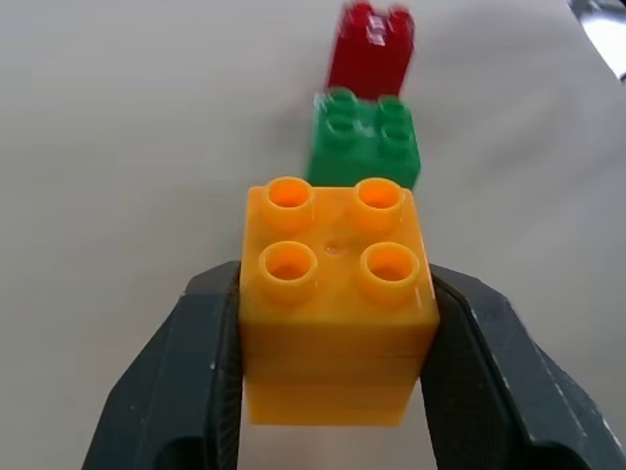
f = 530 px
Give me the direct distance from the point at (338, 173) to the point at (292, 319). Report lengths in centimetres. 10.0 centimetres
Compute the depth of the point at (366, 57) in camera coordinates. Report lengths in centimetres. 22.1 centimetres
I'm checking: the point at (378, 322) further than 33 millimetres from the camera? Yep
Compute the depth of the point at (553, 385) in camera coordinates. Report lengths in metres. 0.066 metres
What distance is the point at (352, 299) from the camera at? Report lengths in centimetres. 8.5 centimetres
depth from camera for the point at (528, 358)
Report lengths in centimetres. 6.8 centimetres
